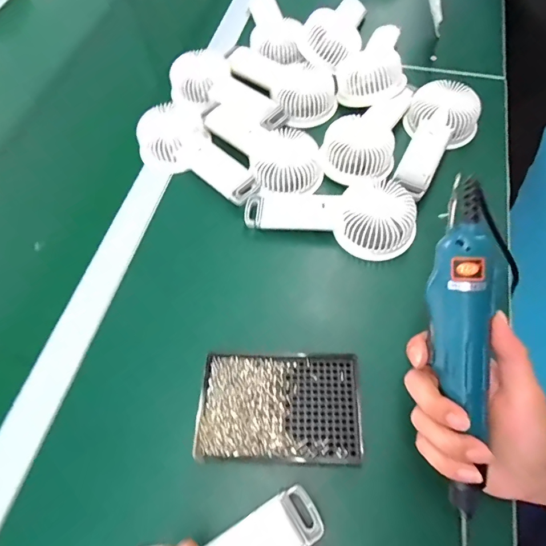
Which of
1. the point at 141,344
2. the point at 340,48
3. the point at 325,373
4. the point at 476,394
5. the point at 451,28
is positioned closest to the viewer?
the point at 476,394

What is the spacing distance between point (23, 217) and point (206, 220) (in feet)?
0.696

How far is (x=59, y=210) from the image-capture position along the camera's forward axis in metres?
0.484

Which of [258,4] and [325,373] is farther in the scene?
[258,4]

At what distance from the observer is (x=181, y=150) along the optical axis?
0.483 metres

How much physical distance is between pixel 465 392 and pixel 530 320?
1015mm

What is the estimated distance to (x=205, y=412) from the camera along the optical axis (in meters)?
0.350

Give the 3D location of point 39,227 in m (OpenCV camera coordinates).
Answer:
(-0.268, -0.053, 0.467)

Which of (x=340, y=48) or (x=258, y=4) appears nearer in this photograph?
(x=340, y=48)

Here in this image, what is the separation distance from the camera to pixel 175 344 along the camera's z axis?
1.644 feet

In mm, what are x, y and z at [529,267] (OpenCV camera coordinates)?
(751, -15, 1172)

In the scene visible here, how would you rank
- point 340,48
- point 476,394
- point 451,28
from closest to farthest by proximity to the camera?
1. point 476,394
2. point 340,48
3. point 451,28

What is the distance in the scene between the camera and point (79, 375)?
41.2 centimetres

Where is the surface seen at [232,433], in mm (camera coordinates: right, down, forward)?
(-34, 133, 342)

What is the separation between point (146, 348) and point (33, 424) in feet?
0.443

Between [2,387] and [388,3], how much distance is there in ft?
2.542

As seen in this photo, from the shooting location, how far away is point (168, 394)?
47.1 cm

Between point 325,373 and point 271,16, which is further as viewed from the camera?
point 271,16

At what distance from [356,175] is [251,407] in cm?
28.0

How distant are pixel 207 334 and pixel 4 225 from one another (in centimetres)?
25.7

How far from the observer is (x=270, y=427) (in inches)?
13.65

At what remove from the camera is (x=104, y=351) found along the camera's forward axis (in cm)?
44.5

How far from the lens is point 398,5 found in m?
0.642
